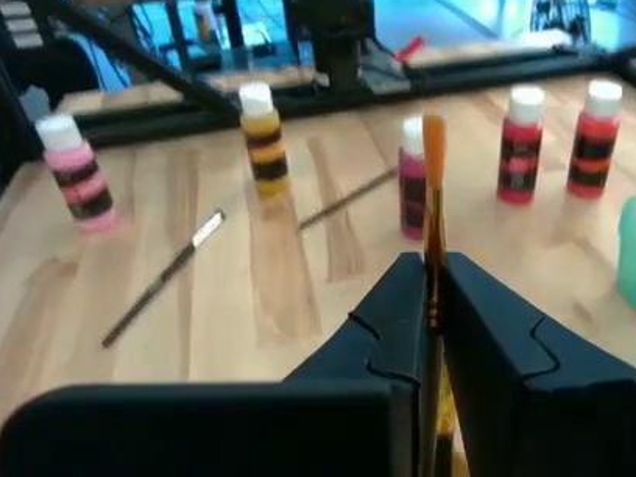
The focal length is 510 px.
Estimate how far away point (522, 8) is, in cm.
383.0
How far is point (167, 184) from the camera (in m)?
0.50
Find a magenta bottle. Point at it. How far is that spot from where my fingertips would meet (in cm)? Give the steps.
Where the fingertips would meet: at (443, 277), depth ≈ 10.9 cm
Magenta bottle: at (70, 158), depth ≈ 39.9 cm
Forward = object depth − fingertip depth = 39.9 − 10.9 = 29.0 cm
Right of the fingertips ≈ -26.8 cm
Down from the fingertips ≈ -4.5 cm
Straight-line distance = √(forward² + right² + down²) = √(29.0² + (-26.8)² + (-4.5)²) = 39.7 cm
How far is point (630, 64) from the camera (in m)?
0.67
